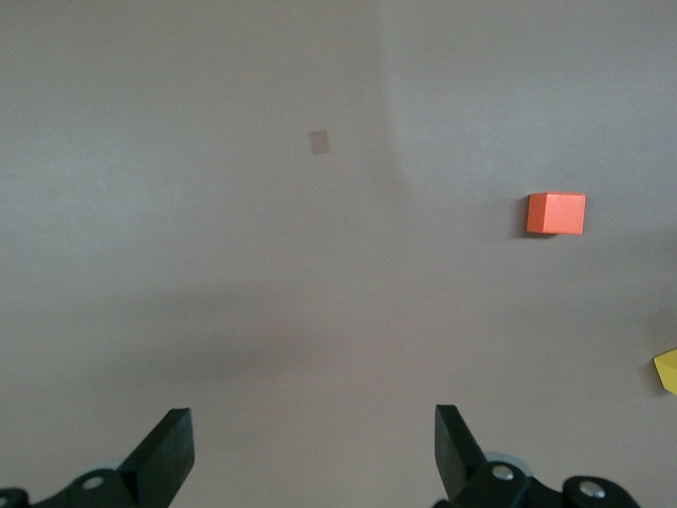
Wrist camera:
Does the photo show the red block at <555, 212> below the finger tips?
No.
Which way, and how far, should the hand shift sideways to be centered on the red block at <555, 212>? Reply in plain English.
Measured sideways from the fingers, the position of the red block at <555, 212> is 10.6 inches to the right.
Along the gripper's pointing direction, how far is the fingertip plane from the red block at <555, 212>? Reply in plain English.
Along where the gripper points, the separation between its tips and the red block at <555, 212> is 13.3 inches.
